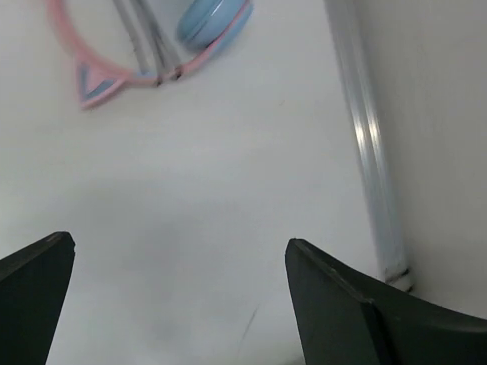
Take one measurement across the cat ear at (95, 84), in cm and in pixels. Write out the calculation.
Physical size ≈ 4.2 cm
Edges: (86, 108), (101, 71)
Size in the image = √((101 - 86)² + (108 - 71)²) = 40 px
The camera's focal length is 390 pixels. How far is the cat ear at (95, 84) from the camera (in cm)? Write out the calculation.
Depth = focal length × physical size / size in the image = 390 × 4.2 / 40 = 41.0 cm
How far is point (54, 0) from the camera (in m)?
0.381
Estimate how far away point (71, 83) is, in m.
0.387
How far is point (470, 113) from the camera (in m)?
0.496
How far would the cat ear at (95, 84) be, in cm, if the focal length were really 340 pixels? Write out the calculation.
Depth = focal length × physical size / size in the image = 340 × 4.2 / 40 = 35.7 cm
